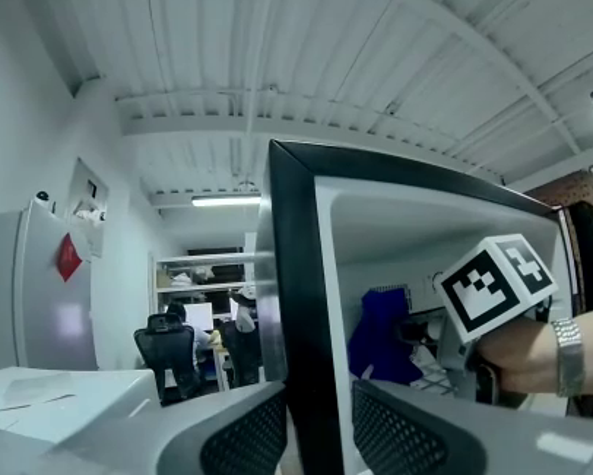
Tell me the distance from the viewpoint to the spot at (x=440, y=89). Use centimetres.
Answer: 168.7
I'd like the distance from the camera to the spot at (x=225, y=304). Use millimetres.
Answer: 3233
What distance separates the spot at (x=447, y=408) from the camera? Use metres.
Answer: 0.052
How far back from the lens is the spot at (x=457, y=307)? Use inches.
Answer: 6.0
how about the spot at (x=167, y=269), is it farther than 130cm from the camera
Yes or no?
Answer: Yes
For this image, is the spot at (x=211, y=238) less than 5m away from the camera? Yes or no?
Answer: Yes
